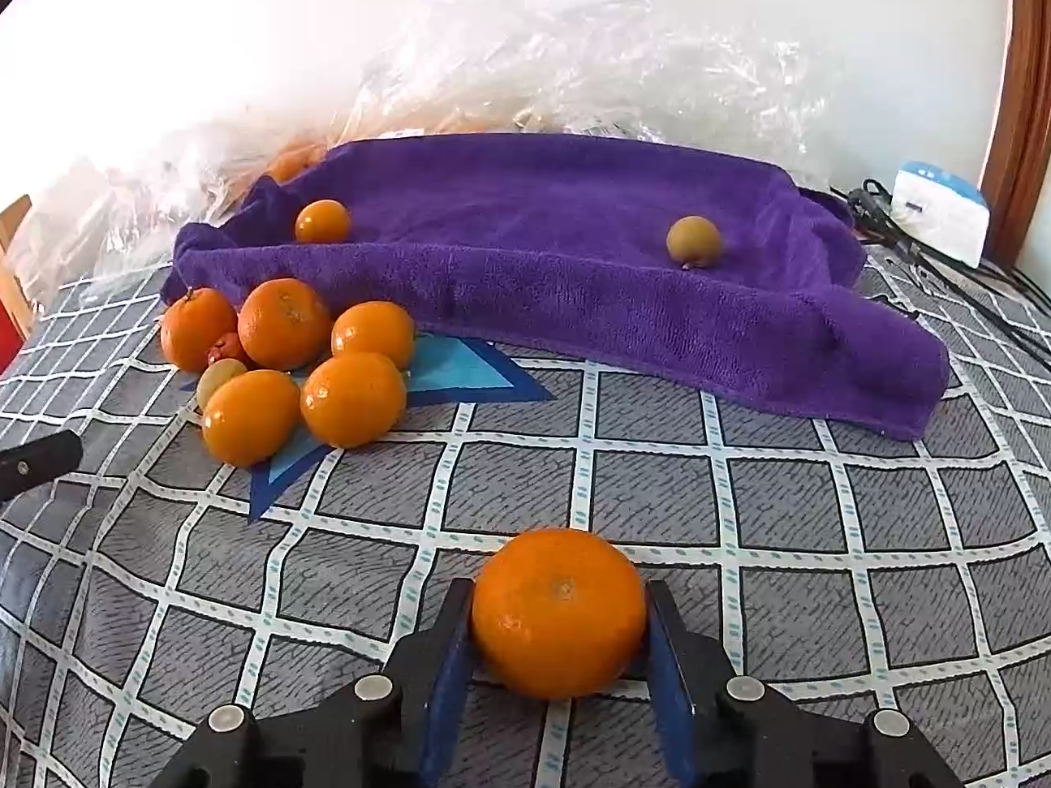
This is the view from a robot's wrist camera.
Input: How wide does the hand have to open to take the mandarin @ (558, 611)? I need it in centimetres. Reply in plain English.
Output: To grasp the mandarin @ (558, 611), the gripper must open about 3.7 cm.
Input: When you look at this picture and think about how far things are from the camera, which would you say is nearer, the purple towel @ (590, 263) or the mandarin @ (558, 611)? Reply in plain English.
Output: Out of the purple towel @ (590, 263) and the mandarin @ (558, 611), closest to the camera is the mandarin.
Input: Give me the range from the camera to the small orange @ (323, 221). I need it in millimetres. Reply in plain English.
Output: Measured from the camera, the small orange @ (323, 221) is 238 mm away.
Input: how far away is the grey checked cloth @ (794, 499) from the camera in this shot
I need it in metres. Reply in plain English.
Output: The grey checked cloth @ (794, 499) is at a depth of 0.143 m.
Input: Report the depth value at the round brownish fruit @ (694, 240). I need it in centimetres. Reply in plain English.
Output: The distance between the lens and the round brownish fruit @ (694, 240) is 21.6 cm.
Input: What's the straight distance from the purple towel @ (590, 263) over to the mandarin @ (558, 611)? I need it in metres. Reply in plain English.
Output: From the purple towel @ (590, 263) to the mandarin @ (558, 611) it is 0.122 m.
